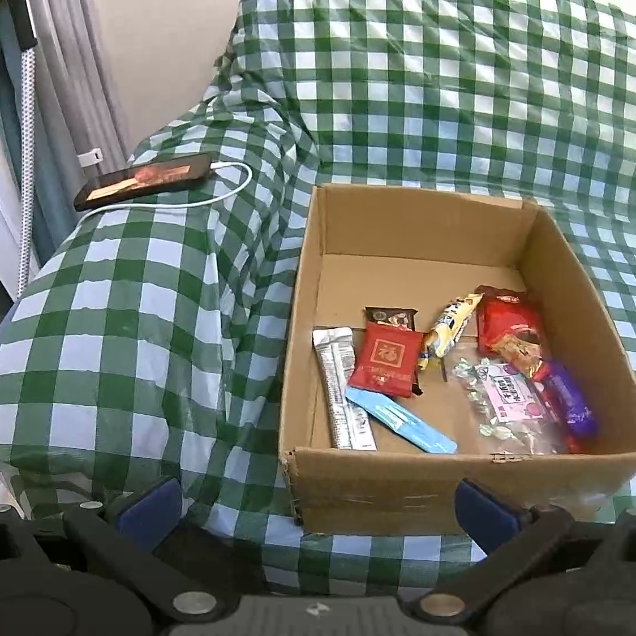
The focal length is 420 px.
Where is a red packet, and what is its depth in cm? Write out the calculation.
Position in the image: (386, 360)
Edges: (359, 351), (416, 367)
Apparent size = √((416 - 359)² + (367 - 351)²) = 59 px
True size ≈ 5.6 cm
Depth = focal length × true size / apparent size = 420 × 5.6 / 59 = 39.9 cm
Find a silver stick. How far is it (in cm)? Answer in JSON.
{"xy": [341, 391], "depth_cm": 38.4}
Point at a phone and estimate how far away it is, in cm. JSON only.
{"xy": [143, 179], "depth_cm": 40.7}
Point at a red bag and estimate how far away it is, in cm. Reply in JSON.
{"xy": [511, 334], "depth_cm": 42.3}
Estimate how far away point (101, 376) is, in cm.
27.5
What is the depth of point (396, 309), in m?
0.444
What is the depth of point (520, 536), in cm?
8.0
